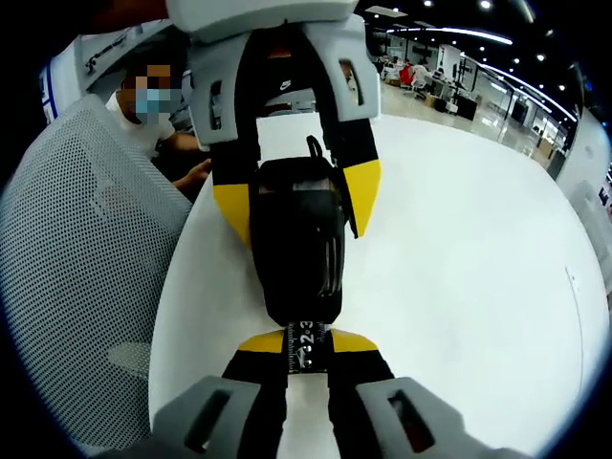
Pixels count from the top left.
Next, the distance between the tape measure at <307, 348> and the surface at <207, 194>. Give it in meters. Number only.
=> 0.205
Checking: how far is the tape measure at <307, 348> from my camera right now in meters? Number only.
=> 0.092
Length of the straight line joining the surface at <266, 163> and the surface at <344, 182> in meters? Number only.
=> 0.042
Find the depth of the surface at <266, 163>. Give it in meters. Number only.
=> 0.099
